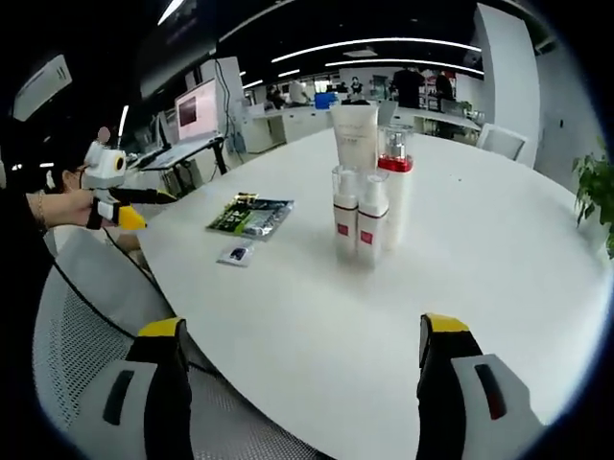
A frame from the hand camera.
Operator: Which object lies further away from the lens, the tall white tube at pixel (355, 134) or the laptop at pixel (197, 110)?
1. the tall white tube
2. the laptop
Robot: 2. the laptop
Operator: How do pixel (253, 176) and the red cap at pixel (395, 163) compare, which is closer to the camera?
1. the red cap at pixel (395, 163)
2. pixel (253, 176)
Robot: 1. the red cap at pixel (395, 163)
Operator: Tell me the distance from the viewpoint to pixel (300, 376).
1. 0.156 metres
2. 0.093 metres
Robot: 1. 0.156 metres
Operator: What is the distance between the camera and pixel (326, 251)?
1. 0.289 metres
2. 0.468 metres
Robot: 1. 0.289 metres
Operator: Pixel (212, 261) is less than 0.2 metres from camera, true?
1. No
2. Yes
Robot: 1. No
Operator: Which object lies further away from the lens, pixel (293, 145) or pixel (473, 283)?
1. pixel (293, 145)
2. pixel (473, 283)
Robot: 1. pixel (293, 145)
Operator: Between the laptop at pixel (197, 110) and the red cap at pixel (395, 163), how far is it?
1. 0.189 metres
2. 0.310 metres
3. 0.829 metres
4. 0.507 metres
Robot: 3. 0.829 metres
